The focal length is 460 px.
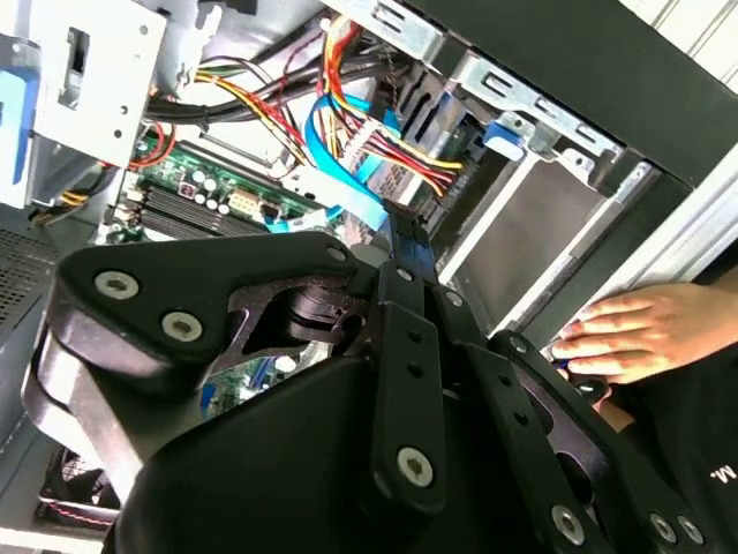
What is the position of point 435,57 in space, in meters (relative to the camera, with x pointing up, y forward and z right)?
(0.079, 0.164, 0.025)

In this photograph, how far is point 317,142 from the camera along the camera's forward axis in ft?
0.562

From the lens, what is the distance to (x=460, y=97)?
0.707 feet

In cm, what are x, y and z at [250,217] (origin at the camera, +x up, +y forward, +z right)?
(4.5, 35.5, -9.1)

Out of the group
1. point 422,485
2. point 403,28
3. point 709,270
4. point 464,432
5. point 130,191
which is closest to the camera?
point 422,485

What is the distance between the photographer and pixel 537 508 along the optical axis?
0.067 meters

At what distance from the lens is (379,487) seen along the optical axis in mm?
60

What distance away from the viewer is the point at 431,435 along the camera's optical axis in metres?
0.072

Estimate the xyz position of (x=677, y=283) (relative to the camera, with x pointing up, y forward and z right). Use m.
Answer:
(-0.009, 0.452, 0.310)

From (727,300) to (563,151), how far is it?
0.361 meters

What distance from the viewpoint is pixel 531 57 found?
16.2 centimetres

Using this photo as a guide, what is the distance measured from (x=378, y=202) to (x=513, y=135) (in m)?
0.076

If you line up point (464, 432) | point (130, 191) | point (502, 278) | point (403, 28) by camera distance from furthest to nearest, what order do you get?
point (130, 191)
point (502, 278)
point (403, 28)
point (464, 432)

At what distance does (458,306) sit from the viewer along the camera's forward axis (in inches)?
5.00

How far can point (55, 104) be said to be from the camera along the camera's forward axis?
16.7 centimetres

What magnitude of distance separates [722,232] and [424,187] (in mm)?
378

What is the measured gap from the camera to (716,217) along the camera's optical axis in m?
0.419

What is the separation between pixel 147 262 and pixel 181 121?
21.9 centimetres

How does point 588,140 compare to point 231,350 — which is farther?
point 588,140

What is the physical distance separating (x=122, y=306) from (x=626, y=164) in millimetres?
201

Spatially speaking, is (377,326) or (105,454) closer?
(105,454)

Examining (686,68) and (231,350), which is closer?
(231,350)

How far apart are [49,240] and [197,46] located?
0.186m
